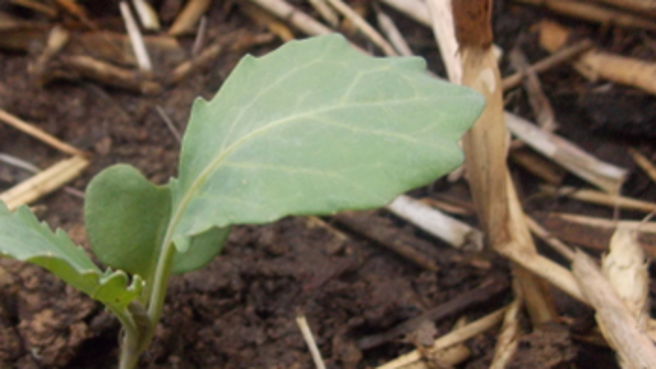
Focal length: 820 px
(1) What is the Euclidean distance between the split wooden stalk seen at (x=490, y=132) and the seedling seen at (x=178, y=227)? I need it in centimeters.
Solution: 4.4 cm
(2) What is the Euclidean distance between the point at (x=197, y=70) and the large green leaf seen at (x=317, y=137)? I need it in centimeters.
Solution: 6.0 cm
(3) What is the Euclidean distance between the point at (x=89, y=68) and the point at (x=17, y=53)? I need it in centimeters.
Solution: 1.4 cm
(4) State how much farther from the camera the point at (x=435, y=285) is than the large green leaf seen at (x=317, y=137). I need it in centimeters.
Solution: 2.8 cm
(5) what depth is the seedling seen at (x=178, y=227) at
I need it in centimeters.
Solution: 10.1 cm
